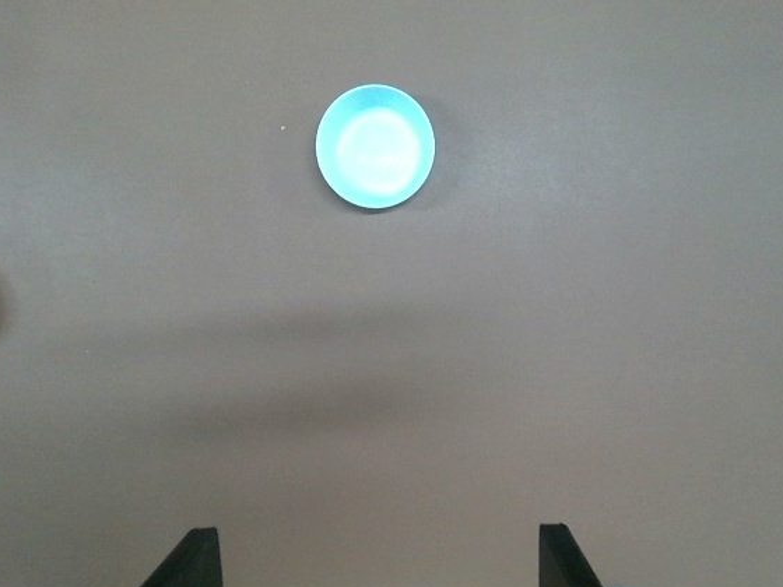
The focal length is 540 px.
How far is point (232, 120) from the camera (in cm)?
58.2
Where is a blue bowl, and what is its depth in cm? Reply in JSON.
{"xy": [376, 133], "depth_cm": 57.8}
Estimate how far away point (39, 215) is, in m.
0.601
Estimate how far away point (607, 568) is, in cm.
67.5
